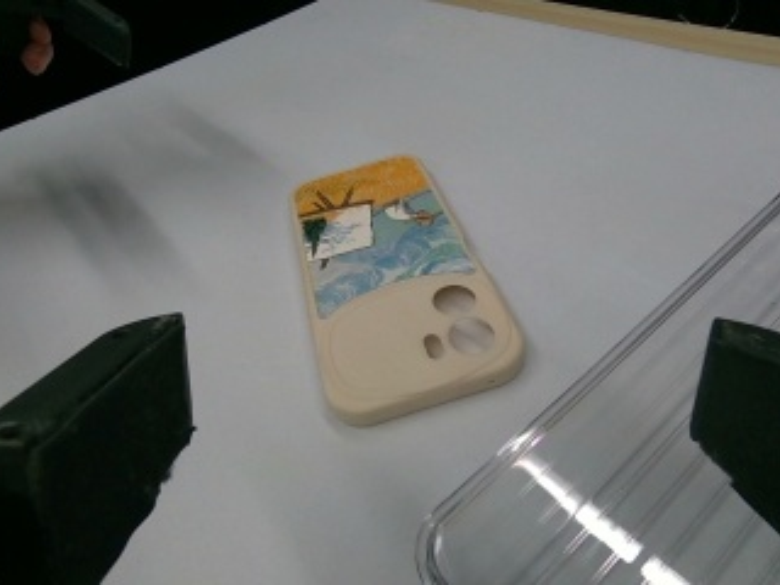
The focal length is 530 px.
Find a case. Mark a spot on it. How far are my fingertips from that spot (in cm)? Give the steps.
Where the fingertips would meet: pixel (428, 323), depth ~ 11.2 cm
Case: pixel (400, 286), depth ~ 23.9 cm
Forward = object depth - fingertip depth = 23.9 - 11.2 = 12.7 cm
Right of the fingertips ~ -0.2 cm
Down from the fingertips ~ -0.9 cm
Total distance = sqrt(forward**2 + right**2 + down**2) = sqrt(12.7**2 + (-0.2)**2 + (-0.9)**2) = 12.7 cm
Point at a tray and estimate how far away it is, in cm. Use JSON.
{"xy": [647, 457], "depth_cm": 17.7}
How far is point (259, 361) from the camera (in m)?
0.237
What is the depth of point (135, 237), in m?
0.326
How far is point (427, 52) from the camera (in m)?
0.443
